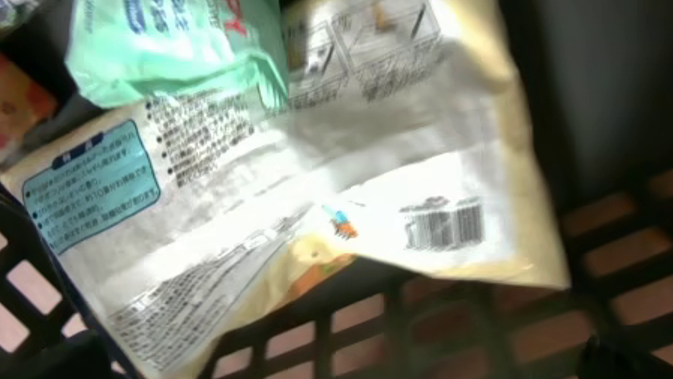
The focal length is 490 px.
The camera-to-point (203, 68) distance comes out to fifteen centimetres.
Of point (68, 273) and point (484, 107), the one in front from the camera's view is point (484, 107).
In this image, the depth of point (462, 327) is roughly eighteen centimetres.
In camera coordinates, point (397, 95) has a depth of fifteen centimetres.
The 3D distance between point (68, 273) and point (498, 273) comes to sixteen centimetres.
